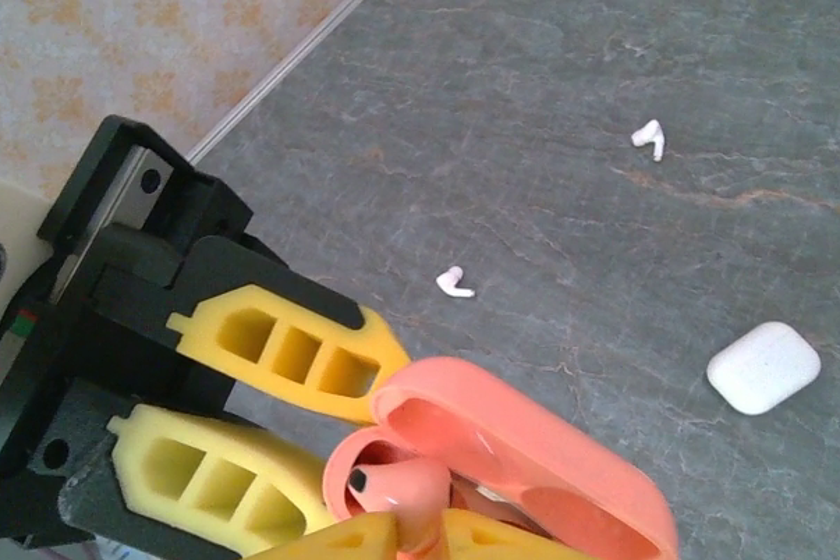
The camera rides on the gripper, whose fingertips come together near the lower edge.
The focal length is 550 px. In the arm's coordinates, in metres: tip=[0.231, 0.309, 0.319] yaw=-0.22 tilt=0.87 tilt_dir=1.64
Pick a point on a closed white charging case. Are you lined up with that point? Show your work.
Closed white charging case: pixel (762, 367)
Going straight down, the gripper lands at: (419, 534)
Gap right in the picture ≈ 0.130 m
Gap up in the picture ≈ 0.098 m
Picture right, in the arm's axes = (cos(yaw), sin(yaw)) = (cos(-0.22), sin(-0.22)) = (0.976, -0.218)
Picture up, in the arm's axes = (-sin(yaw), cos(yaw)) = (0.218, 0.976)
Move = gap right × picture right + gap up × picture up = 0.130 × (0.976, -0.218) + 0.098 × (0.218, 0.976) = (0.148, 0.067) m
Goal = tip + move = (0.231, 0.309) + (0.148, 0.067) = (0.379, 0.376) m
Distance to move = √(0.148² + 0.067²) = 0.162 m
Lined up (within 0.02 m)? 0.162 ≥ 0.02, so no
